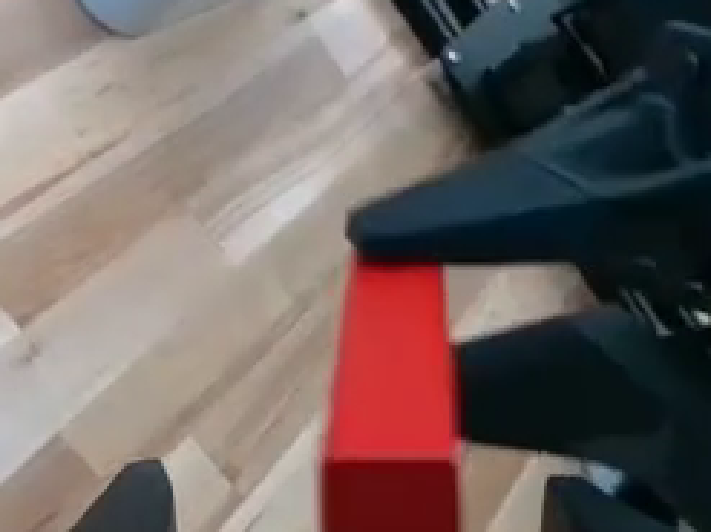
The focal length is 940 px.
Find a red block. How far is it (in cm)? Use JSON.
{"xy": [392, 435], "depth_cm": 13.3}
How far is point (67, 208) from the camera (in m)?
0.44
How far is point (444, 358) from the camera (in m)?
0.15
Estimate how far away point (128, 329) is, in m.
0.45
